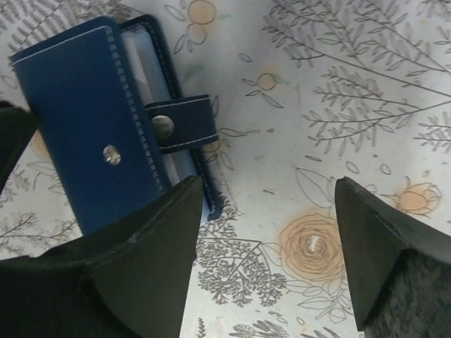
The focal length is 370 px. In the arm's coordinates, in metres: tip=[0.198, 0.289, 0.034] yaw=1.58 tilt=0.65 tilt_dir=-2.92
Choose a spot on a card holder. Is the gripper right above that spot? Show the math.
Card holder: at (124, 145)
Where the gripper would land: (278, 163)
Error right in the image ≈ -0.057 m
Error up in the image ≈ 0.018 m
Image right, in the arm's axes = (cos(yaw), sin(yaw)) = (cos(1.58), sin(1.58)) = (-0.009, 1.000)
Image up, in the arm's axes = (-sin(yaw), cos(yaw)) = (-1.000, -0.009)
Move = error right · image right + error up · image up = -0.057 · (-0.009, 1.000) + 0.018 · (-1.000, -0.009) = (-0.017, -0.057) m
Goal = tip + move = (0.198, 0.289) + (-0.017, -0.057) = (0.181, 0.232) m
Distance to move = √((-0.017)² + (-0.057)²) = 0.059 m
Lined up (within 0.02 m)? 0.059 ≥ 0.02, so no
